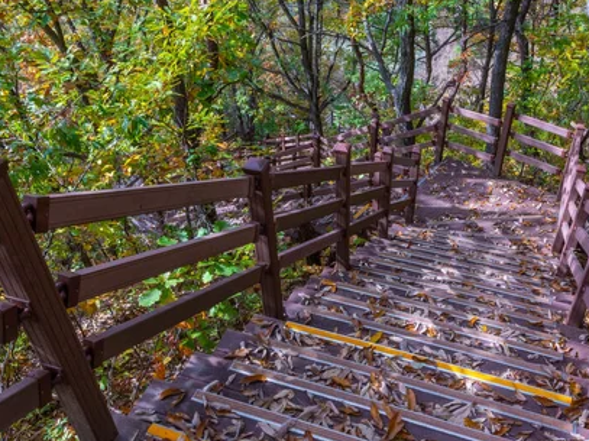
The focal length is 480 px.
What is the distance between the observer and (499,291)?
5.15 m

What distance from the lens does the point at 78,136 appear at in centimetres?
544

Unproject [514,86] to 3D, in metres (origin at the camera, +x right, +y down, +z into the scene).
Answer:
(7.46, -4.55, 16.03)

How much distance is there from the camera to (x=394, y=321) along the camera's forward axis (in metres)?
4.06

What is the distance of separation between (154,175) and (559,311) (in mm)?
5019

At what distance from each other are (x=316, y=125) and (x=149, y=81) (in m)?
12.4

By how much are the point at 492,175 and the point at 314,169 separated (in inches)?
317

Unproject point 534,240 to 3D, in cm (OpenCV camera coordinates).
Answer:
(390, 33, 759)

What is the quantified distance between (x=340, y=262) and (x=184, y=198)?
294 centimetres

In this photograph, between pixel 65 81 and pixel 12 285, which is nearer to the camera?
pixel 12 285

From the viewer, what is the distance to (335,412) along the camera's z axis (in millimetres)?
2651

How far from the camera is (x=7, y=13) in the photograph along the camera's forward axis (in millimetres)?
6301

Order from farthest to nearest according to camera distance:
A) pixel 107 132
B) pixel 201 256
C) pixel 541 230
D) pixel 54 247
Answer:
1. pixel 541 230
2. pixel 54 247
3. pixel 107 132
4. pixel 201 256

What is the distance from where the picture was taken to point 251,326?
3489mm

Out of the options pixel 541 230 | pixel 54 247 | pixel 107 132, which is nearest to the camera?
pixel 107 132

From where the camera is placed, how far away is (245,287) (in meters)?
3.32

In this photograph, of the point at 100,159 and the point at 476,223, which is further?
the point at 476,223

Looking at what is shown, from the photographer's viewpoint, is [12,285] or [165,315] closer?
[12,285]

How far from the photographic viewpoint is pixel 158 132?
583 centimetres

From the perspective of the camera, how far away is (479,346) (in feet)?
12.2

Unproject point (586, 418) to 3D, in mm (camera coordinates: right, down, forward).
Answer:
(1758, 1192, 2773)

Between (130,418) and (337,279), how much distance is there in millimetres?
2889

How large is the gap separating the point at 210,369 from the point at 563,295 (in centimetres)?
417
